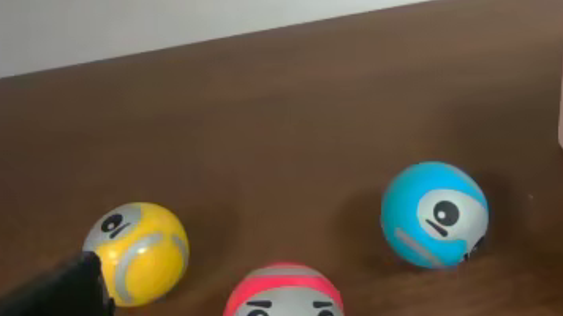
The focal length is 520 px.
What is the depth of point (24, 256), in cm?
35.5
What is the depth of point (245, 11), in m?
0.603
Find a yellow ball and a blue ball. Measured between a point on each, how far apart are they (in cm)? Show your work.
Yellow ball: at (136, 239), depth ≈ 27.6 cm
Blue ball: at (435, 210), depth ≈ 26.3 cm
Difference across the image ≈ 16.0 cm
Depth difference = 27.6 - 26.3 = 1.3 cm
Distance = √(difference across the image² + depth difference²) = √(16.0² + 1.3²) = 16.1 cm
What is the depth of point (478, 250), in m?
0.302
